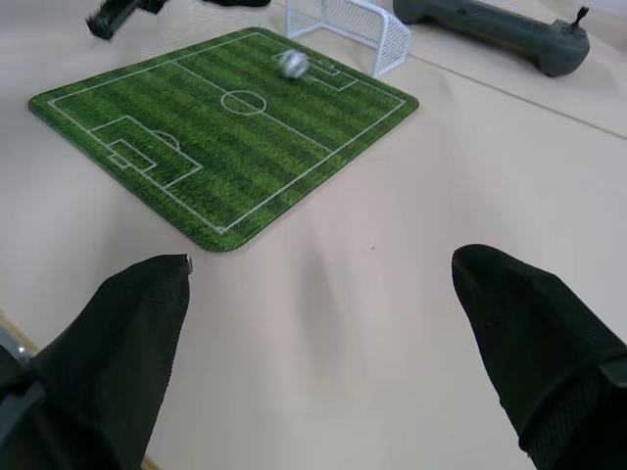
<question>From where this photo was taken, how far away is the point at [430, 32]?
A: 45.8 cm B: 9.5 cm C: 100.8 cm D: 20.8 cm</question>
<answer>A: 45.8 cm</answer>
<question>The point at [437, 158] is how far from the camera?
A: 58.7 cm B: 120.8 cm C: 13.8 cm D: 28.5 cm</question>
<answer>D: 28.5 cm</answer>
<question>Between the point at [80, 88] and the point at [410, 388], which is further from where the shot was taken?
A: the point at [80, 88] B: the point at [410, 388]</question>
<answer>A: the point at [80, 88]</answer>
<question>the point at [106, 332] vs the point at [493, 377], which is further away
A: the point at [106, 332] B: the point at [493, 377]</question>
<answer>B: the point at [493, 377]</answer>
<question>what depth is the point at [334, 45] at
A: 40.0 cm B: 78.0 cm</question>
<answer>A: 40.0 cm</answer>
